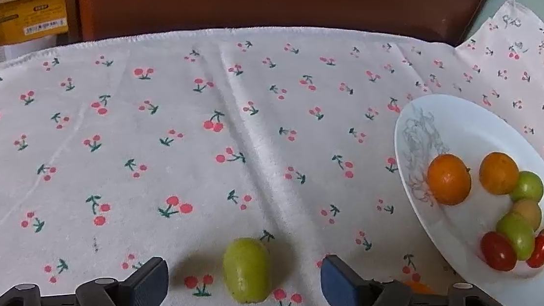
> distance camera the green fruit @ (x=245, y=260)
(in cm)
The green fruit @ (x=245, y=260) lies at roughly 16.4 cm from the camera.
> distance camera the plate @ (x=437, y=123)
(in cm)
The plate @ (x=437, y=123) lies at roughly 27.6 cm from the camera.
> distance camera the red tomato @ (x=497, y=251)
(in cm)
The red tomato @ (x=497, y=251) lies at roughly 19.6 cm from the camera.
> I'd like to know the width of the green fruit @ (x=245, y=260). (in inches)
To fit around the green fruit @ (x=245, y=260), the fingers should spread 0.9 in.
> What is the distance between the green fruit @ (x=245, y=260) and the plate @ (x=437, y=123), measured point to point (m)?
A straight line from the green fruit @ (x=245, y=260) to the plate @ (x=437, y=123) would be 0.213 m long.
